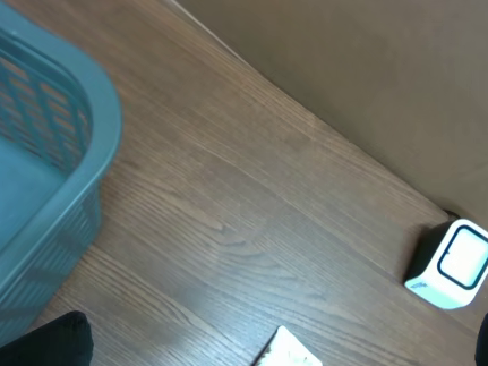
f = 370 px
jaw alignment to the grey plastic basket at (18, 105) (mm; positive means right and down):
-250, -2
jaw tips to the grey plastic basket forward along the tool axis (mm):
283
